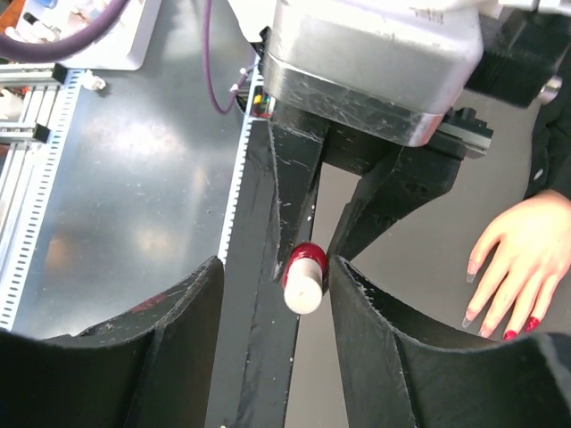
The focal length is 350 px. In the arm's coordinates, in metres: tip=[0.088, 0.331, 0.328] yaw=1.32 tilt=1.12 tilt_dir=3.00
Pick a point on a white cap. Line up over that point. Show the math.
White cap: pixel (302, 293)
Where the gripper would land: (335, 288)
Gap right in the picture ≈ 0.011 m (measured in the arm's xy plane; from this camera angle, the point appears left of the landing spot)
Gap up in the picture ≈ -0.013 m
Picture right, in the arm's axes = (cos(yaw), sin(yaw)) = (cos(1.32), sin(1.32)) = (0.248, 0.969)
Picture up, in the arm's axes = (-sin(yaw), cos(yaw)) = (-0.969, 0.248)
Move = gap right * picture right + gap up * picture up = 0.011 * (0.248, 0.969) + (-0.013) * (-0.969, 0.248) = (0.015, 0.007) m
New position = tip + move = (0.088, 0.331) + (0.015, 0.007) = (0.103, 0.338) m
Distance to move = sqrt(0.015^2 + 0.007^2) = 0.017 m
Already lined up (within 0.02 m)? 0.017 < 0.02, so yes
